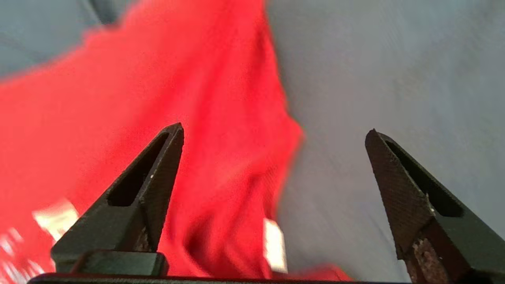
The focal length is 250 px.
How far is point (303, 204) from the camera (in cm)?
23.6
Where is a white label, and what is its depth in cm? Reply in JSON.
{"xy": [274, 245], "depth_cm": 23.0}
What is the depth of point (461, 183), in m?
0.211
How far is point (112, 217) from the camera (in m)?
0.067
